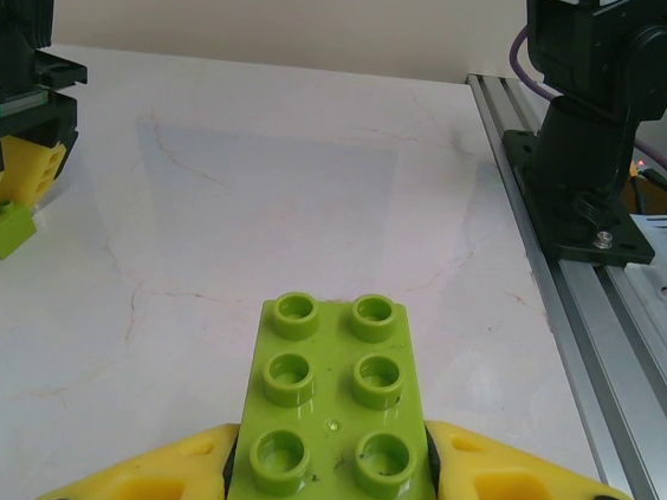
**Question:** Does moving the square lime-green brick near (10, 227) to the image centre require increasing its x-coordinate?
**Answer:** yes

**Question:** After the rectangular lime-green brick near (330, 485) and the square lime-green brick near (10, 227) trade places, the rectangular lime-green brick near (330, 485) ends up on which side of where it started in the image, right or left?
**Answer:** left

